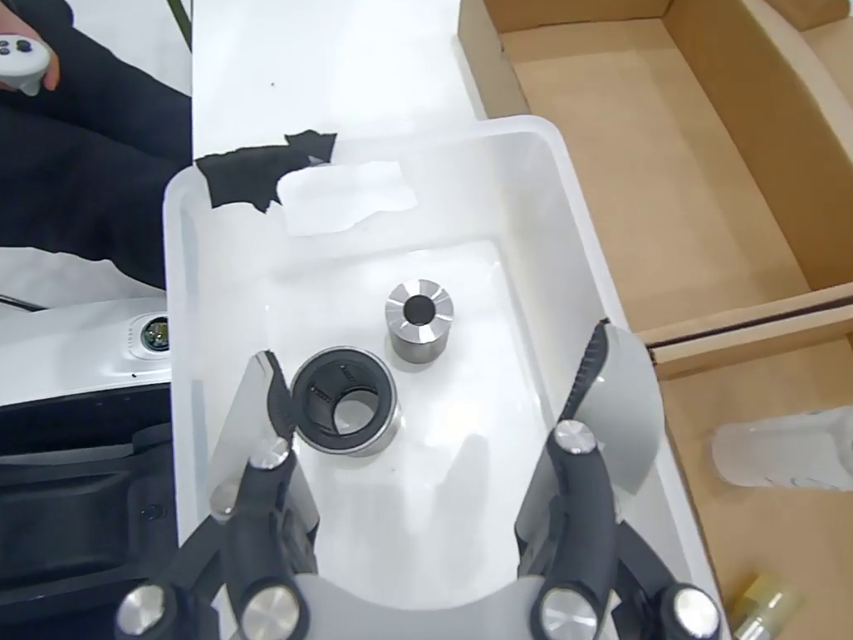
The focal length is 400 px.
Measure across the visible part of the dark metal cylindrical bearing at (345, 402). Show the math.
Physical span ≈ 5.1 cm
Endpoints: (345, 347), (345, 455)
Span in pixels = 455 − 347 = 108 px
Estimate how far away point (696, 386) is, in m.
0.263
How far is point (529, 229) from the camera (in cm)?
24.2
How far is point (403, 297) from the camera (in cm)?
22.3
